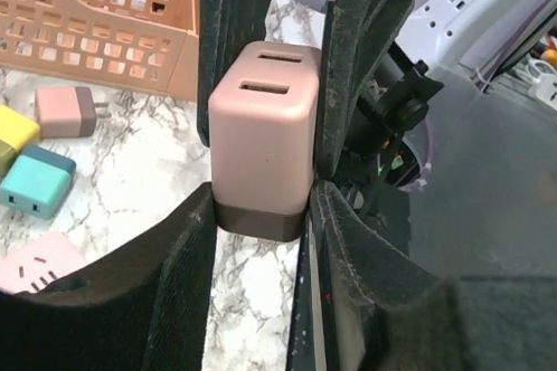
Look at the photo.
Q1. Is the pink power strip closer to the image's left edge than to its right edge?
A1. Yes

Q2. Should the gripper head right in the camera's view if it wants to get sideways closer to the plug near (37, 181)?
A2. No

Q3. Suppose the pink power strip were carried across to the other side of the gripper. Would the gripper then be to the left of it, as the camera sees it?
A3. Yes

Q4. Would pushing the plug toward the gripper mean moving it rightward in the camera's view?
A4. Yes

